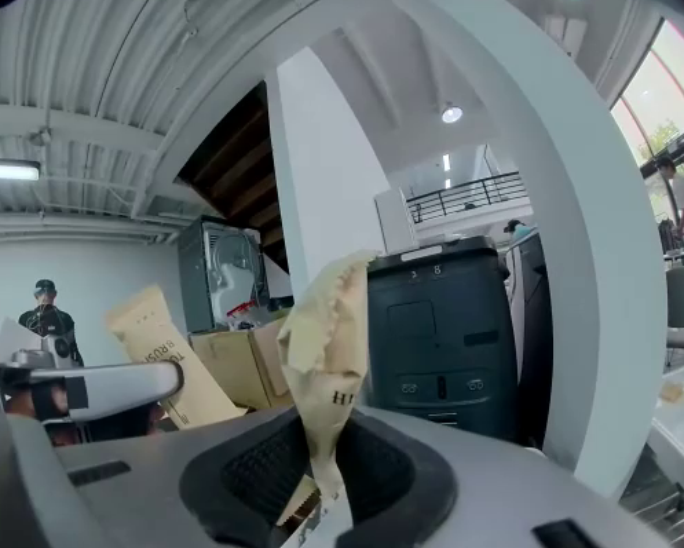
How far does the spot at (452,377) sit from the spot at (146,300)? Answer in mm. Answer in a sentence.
The distance from the spot at (146,300) to the spot at (452,377) is 784 millimetres.
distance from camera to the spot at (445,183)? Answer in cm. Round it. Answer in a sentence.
The camera sees the spot at (445,183) at a depth of 535 centimetres.
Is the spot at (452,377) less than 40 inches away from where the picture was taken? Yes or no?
Yes.
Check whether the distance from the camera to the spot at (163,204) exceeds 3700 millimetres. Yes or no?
No.
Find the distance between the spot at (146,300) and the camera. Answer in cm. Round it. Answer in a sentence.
From where the picture was taken, the spot at (146,300) is about 11 centimetres away.
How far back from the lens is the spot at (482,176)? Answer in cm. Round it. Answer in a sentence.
The spot at (482,176) appears at a camera distance of 489 centimetres.
